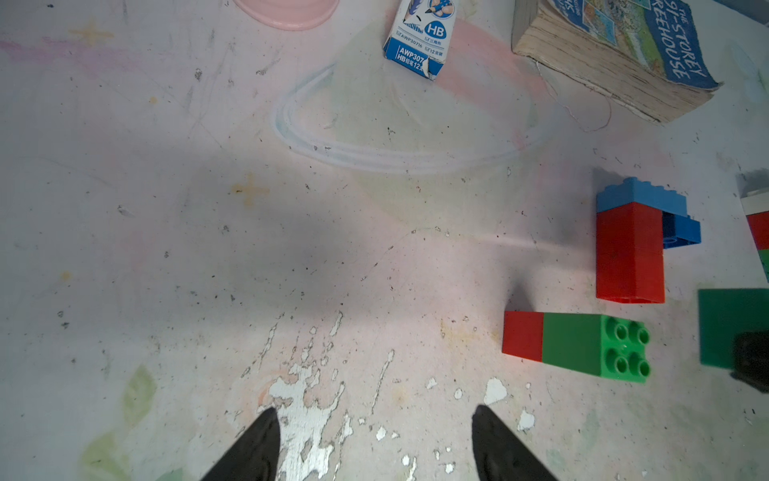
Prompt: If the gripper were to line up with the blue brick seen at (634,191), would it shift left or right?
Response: right

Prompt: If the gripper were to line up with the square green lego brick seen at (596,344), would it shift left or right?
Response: right

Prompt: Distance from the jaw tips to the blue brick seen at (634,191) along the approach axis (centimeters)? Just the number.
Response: 16.8

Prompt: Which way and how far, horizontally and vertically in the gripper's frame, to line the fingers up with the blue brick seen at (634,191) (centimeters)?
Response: right 22.2, up 3.1

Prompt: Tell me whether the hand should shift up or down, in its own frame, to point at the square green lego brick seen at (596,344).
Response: down

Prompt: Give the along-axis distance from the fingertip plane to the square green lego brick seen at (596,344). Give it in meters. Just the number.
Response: 0.051

